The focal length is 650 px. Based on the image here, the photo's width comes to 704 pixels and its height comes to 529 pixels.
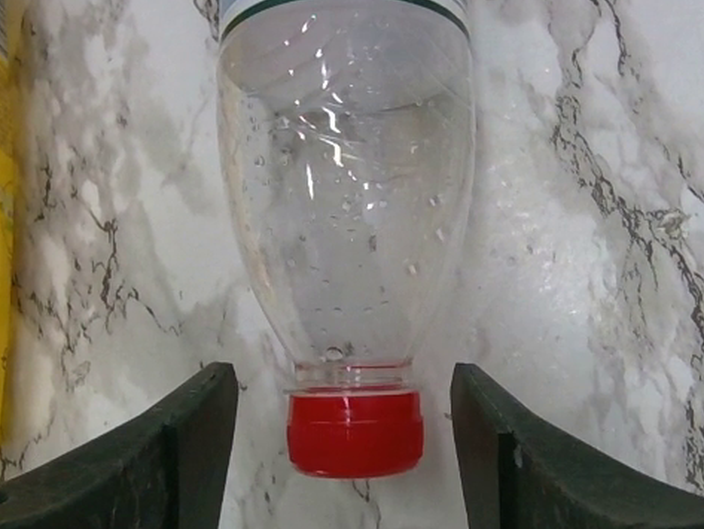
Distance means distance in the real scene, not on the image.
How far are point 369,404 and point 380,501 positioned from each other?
0.055 m

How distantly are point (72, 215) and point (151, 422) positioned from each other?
139 mm

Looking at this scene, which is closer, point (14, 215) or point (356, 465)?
point (356, 465)

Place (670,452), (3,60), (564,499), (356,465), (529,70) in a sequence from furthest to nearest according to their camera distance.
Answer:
(3,60), (529,70), (670,452), (356,465), (564,499)

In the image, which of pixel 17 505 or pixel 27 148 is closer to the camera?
pixel 17 505

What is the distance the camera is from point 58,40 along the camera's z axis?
0.766ft

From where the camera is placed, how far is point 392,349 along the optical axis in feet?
0.465

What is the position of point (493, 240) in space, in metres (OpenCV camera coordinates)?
(0.040, -0.007, 0.182)

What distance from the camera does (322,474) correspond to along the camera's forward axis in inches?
5.62

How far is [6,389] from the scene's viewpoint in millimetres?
219

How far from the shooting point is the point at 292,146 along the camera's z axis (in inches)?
5.67

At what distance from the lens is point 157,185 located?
21.4cm

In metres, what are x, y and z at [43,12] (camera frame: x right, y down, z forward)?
(-0.110, -0.090, 0.237)

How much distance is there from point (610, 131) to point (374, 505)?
12.4cm

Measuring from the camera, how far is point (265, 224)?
0.140m

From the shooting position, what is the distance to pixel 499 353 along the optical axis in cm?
17.7

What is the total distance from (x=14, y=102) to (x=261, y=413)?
145 millimetres

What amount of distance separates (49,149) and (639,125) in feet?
0.626

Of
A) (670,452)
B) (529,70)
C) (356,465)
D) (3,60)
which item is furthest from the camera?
(3,60)

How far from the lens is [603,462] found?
0.086 metres

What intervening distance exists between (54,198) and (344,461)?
147mm

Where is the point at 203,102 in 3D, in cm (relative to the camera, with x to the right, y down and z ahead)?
(-4.8, -5.3, 21.4)
